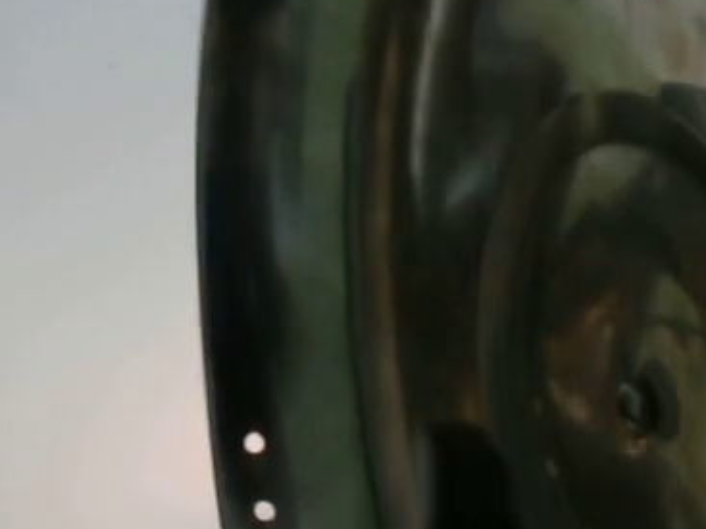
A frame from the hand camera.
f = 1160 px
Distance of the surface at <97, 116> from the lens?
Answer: It's roughly 68.5 cm from the lens.
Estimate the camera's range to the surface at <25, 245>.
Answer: Looks like 73.3 cm.
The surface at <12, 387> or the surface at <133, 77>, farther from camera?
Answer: I'd go with the surface at <12, 387>.
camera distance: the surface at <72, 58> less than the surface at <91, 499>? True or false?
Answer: true
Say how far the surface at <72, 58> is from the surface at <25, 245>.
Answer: Around 13.8 cm.
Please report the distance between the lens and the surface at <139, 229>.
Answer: 74.2 cm or so.
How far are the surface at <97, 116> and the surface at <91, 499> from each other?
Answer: roughly 33.9 cm
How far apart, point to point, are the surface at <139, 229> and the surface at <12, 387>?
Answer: That's roughly 16.0 cm.
